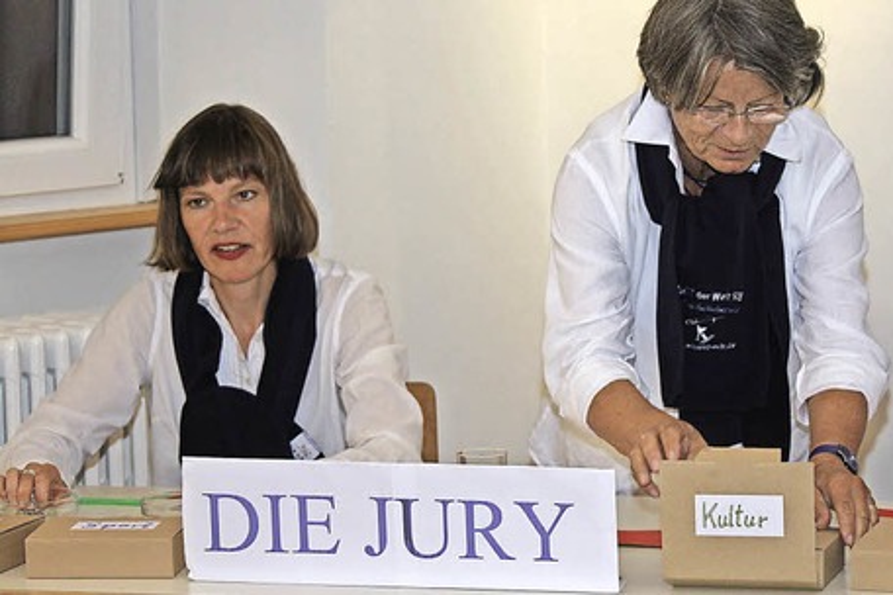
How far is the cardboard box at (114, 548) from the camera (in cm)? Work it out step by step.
Edges: (25, 548), (183, 548)
Real size ≈ 20.2 cm
Size in the image = 183 - 25 = 158 px
Focal length ≈ 1960 px
Depth = focal length · real size / size in the image = 1960 · 20.2 / 158 = 250.6 cm
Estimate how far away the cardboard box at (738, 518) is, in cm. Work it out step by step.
Edges: (661, 534), (840, 535)
Real size ≈ 21.2 cm
Size in the image = √((840 - 661)² + (535 - 534)²) = 179 px
Depth = focal length · real size / size in the image = 1960 · 21.2 / 179 = 232.1 cm
